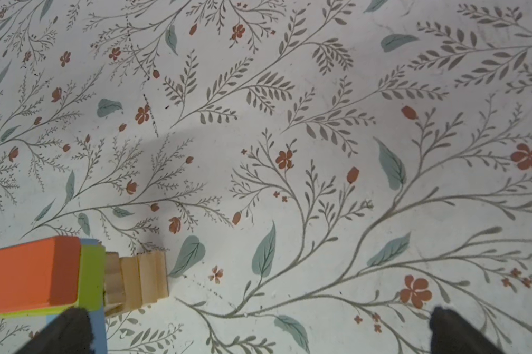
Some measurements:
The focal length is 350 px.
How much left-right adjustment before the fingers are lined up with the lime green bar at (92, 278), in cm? Left by 8.3 cm
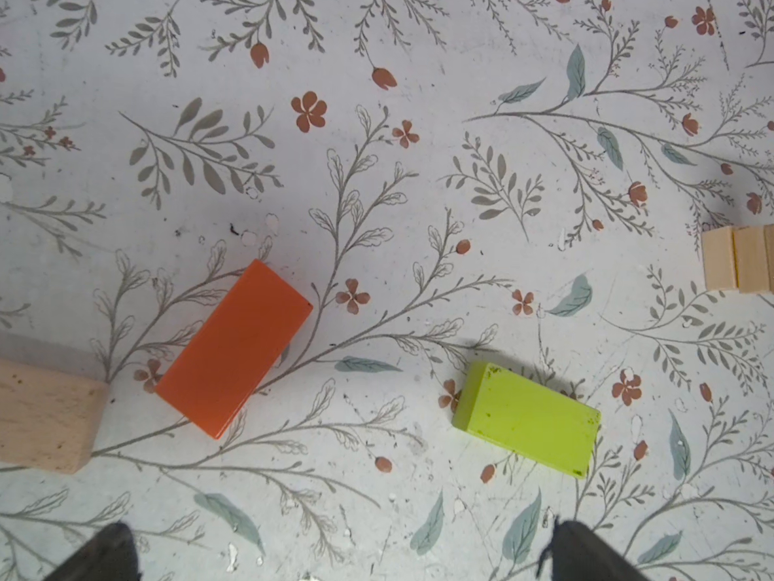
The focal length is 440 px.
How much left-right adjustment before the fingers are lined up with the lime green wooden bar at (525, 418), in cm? Right by 7.7 cm
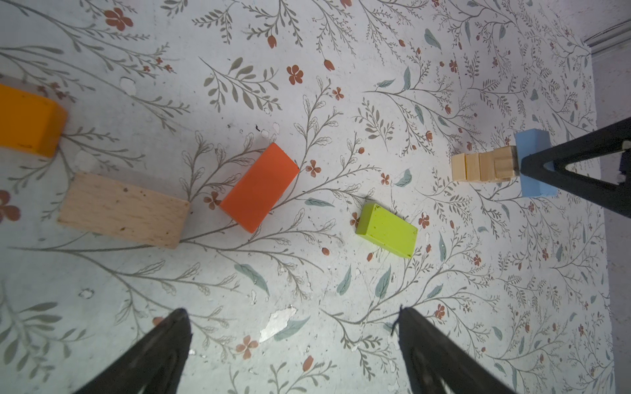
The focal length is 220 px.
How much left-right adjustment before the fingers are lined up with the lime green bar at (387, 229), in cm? Right by 8.5 cm
